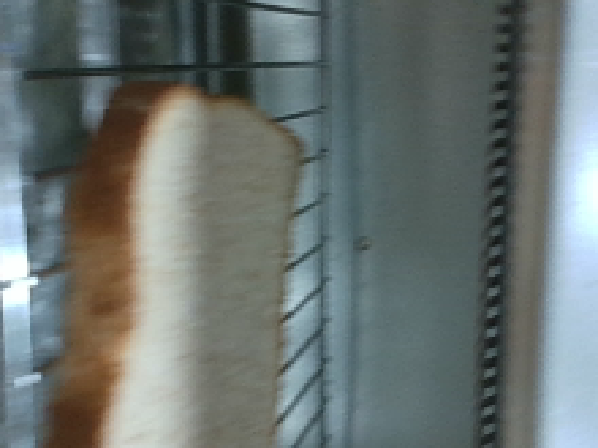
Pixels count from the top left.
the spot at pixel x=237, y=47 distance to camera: 36.4 cm
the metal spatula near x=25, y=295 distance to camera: Not found
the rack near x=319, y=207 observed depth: 36.1 cm
